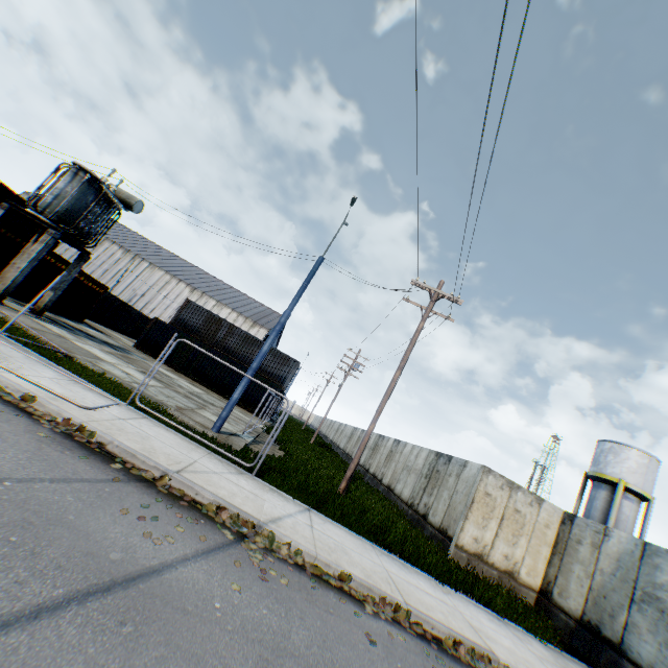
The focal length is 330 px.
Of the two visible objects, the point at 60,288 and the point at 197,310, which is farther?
the point at 197,310

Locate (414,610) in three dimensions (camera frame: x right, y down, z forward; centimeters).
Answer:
(145, 495, 598)

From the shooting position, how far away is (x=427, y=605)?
6539 mm

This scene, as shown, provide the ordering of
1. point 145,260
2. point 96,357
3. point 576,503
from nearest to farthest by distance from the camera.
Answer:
point 96,357 < point 576,503 < point 145,260

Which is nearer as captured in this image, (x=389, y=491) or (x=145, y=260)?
(x=389, y=491)

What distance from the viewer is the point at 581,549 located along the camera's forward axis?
11.0 metres

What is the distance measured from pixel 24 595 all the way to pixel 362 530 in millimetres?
8596

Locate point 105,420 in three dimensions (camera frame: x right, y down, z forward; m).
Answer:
(-4.60, 1.74, 6.73)

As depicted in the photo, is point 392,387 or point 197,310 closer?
point 392,387

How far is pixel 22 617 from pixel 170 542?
1.99 m

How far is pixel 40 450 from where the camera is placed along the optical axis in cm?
471

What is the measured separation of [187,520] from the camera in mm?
5074

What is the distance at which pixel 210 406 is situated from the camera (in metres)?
17.6

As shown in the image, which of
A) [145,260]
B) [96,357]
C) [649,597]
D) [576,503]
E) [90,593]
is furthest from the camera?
[145,260]

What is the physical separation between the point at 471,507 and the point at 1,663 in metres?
12.8

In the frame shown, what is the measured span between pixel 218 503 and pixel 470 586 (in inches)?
346

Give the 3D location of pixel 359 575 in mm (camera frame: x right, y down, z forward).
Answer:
(469, 4431, 6125)

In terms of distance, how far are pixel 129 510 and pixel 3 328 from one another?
27.6 ft

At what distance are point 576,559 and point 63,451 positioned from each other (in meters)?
14.6

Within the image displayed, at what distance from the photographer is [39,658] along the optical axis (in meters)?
2.21

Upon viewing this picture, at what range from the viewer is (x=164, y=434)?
8.00 meters

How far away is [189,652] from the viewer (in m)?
2.88

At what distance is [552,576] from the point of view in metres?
11.4
